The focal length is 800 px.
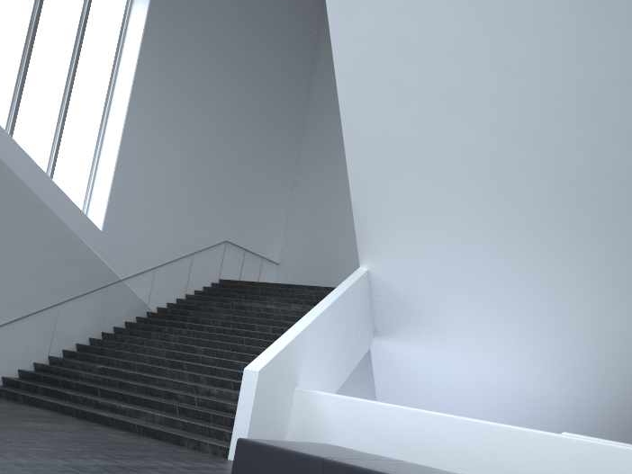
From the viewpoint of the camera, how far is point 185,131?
20550 mm

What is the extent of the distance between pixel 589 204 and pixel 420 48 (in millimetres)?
3371

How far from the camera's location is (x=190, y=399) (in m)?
13.3

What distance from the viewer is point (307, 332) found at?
42.9 ft

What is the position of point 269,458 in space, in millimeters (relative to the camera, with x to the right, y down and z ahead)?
(-456, 2180, 7797)

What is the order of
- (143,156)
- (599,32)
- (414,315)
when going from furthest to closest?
(143,156)
(414,315)
(599,32)

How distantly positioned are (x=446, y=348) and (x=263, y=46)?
37.9 ft

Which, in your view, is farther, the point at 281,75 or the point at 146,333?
the point at 281,75

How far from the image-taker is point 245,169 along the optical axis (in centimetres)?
2339

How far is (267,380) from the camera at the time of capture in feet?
37.6

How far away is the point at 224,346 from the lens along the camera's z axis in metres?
16.1

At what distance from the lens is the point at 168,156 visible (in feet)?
65.6

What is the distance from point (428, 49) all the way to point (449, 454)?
5.83 meters

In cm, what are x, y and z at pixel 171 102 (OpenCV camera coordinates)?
(-353, -328, 1994)

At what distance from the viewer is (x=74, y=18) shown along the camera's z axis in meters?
17.6

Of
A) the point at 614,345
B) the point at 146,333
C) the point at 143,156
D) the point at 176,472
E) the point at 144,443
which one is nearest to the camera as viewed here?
the point at 176,472

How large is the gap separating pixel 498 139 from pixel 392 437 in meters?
4.67

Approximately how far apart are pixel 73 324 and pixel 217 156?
6.68m

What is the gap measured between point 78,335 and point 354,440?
321 inches

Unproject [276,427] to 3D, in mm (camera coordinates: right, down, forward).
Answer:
(-596, 2909, 12086)

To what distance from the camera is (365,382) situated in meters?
22.5

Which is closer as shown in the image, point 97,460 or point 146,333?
point 97,460

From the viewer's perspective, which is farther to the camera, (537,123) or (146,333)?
(146,333)
